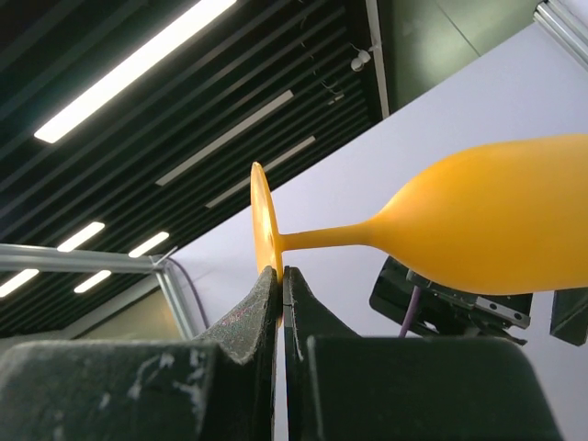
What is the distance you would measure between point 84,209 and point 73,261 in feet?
6.514

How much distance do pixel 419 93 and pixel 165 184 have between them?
5.763 ft

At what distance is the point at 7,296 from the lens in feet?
9.633

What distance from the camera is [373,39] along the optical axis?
2022 mm

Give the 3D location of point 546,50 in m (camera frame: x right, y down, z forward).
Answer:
(0.502, -0.343, 0.708)

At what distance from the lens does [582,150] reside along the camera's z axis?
5.44 inches

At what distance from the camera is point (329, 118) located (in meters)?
2.769

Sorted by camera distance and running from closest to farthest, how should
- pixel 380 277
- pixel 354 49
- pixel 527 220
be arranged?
1. pixel 527 220
2. pixel 380 277
3. pixel 354 49

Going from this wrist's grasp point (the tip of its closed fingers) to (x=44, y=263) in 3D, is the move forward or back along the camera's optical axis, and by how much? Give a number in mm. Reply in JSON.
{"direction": "forward", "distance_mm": 443}

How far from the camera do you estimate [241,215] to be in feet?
2.810

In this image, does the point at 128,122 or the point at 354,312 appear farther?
the point at 128,122

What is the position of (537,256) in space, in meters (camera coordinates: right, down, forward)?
(0.092, 0.013, 0.134)

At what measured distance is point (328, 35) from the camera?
6.604 feet

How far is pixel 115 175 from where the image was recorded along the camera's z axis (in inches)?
85.92

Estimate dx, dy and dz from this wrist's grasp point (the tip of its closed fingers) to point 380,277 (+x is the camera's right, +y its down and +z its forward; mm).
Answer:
(104, 42, 265)

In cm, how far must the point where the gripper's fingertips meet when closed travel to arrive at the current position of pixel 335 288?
63.3

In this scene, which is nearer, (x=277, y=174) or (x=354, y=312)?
(x=354, y=312)

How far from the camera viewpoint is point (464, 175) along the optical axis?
0.481 ft

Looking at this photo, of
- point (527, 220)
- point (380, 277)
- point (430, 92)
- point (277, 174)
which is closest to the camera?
point (527, 220)

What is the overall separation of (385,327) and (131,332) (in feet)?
12.575

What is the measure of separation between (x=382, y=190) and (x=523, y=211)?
64.6 centimetres

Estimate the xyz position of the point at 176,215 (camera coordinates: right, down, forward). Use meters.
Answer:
(-0.961, -0.066, 2.953)

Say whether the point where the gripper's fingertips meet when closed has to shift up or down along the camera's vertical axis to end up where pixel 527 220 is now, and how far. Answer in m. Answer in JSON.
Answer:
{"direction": "up", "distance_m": 0.021}

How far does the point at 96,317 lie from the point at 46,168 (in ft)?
8.495

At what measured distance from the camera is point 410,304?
1.312ft

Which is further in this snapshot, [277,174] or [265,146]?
[277,174]

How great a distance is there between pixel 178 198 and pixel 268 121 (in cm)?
91.5
